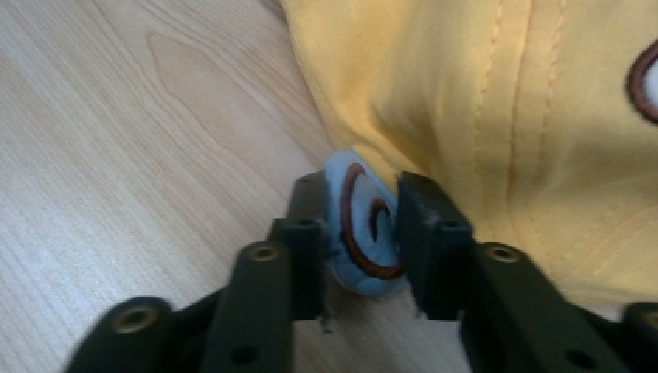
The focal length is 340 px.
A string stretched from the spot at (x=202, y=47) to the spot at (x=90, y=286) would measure 0.100m.
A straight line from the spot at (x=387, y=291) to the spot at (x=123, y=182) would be 0.093m long.
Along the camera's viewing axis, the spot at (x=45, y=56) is 0.131m out.
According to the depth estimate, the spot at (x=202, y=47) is 0.142m from the camera.
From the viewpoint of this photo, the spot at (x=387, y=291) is 0.096m away.
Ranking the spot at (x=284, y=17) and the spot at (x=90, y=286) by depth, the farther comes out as the spot at (x=284, y=17).
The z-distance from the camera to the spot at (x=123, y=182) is 0.113m.
